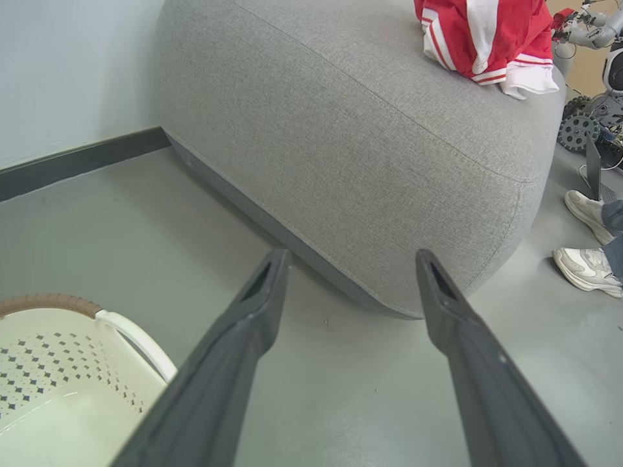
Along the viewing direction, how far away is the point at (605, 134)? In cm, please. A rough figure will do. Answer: About 151cm
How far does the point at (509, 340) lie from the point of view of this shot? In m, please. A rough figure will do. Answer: About 0.58m
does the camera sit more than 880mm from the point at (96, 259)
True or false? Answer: False
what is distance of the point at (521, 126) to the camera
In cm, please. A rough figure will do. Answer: About 35cm
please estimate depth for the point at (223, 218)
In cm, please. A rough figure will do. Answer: About 58cm
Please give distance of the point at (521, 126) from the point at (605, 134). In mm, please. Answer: About 1817mm
